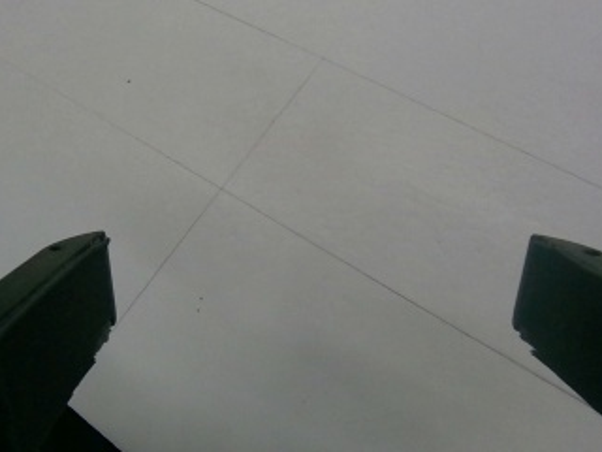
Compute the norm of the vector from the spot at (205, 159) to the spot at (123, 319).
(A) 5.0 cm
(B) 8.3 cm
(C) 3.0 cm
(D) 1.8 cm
B

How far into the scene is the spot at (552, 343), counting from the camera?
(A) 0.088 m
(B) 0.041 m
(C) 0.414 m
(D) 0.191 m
A

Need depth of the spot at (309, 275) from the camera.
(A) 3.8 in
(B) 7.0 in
B

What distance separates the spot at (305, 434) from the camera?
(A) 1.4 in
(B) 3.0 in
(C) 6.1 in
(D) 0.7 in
C

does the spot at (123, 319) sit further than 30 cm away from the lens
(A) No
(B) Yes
A

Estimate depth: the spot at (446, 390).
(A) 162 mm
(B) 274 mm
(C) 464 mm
A

